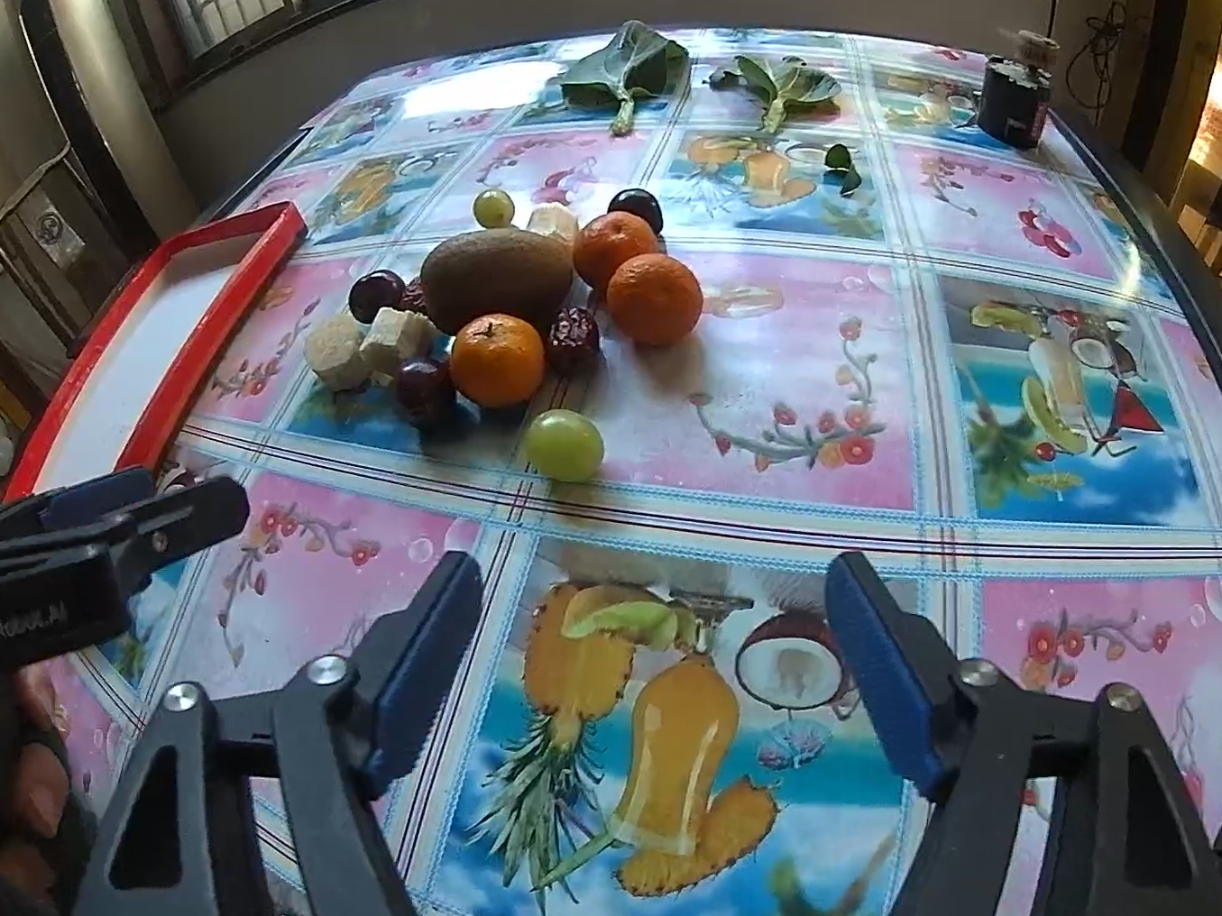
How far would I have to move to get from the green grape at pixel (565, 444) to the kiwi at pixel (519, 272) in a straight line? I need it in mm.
78 mm.
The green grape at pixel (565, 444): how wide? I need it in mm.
27 mm.
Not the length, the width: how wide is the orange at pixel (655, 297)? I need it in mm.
37 mm.
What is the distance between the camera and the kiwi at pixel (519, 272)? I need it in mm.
211 mm.
